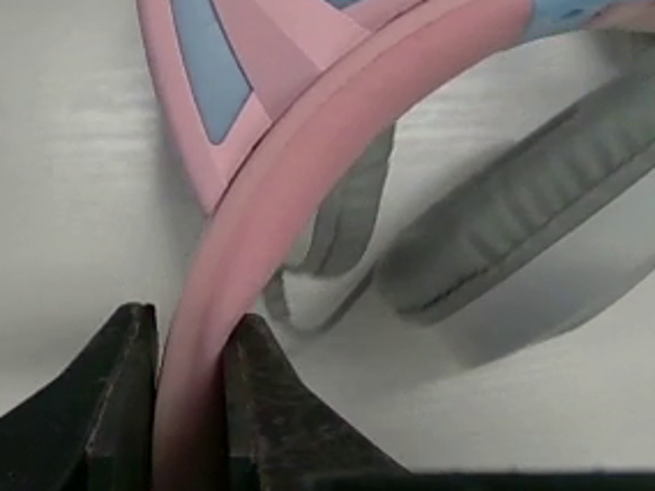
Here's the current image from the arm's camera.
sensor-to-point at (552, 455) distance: 35.2 centimeters
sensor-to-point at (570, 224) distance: 26.2 centimeters
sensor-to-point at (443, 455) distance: 34.0 centimeters
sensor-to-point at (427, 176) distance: 34.7 centimeters
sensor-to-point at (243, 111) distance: 12.5 centimeters
